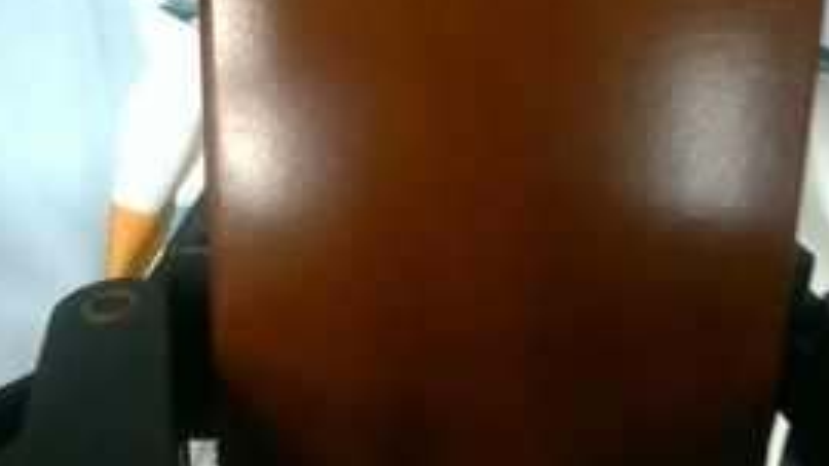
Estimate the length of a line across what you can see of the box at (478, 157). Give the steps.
True span ≈ 5.9 cm
Endpoints: (211, 157), (802, 157)
Span in the image = 802 − 211 = 591 px
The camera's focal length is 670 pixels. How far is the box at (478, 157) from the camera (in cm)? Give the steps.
Depth = focal length × true span ÷ span in the image = 670 × 5.9 ÷ 591 = 6.7 cm
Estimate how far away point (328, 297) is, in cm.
7.1
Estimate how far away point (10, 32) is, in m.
0.25
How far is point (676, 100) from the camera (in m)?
0.07
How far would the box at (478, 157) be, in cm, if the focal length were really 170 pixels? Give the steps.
Depth = focal length × true span ÷ span in the image = 170 × 5.9 ÷ 591 = 1.7 cm
